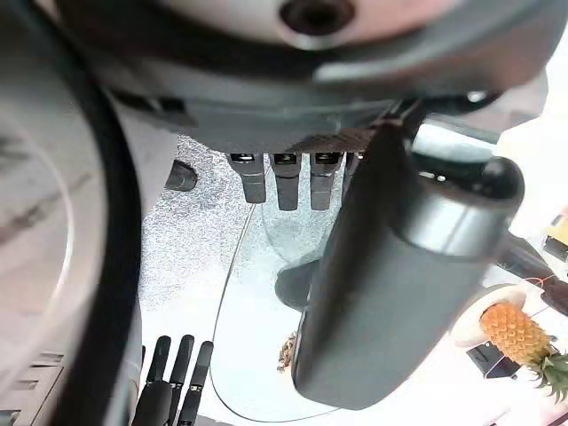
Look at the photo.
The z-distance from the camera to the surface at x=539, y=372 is nineteen inches.
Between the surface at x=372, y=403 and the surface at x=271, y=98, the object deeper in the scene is the surface at x=372, y=403.
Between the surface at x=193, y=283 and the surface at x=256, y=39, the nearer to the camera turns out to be the surface at x=256, y=39.
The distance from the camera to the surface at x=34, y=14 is two inches.
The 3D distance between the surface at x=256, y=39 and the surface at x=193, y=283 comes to thirty-three inches.
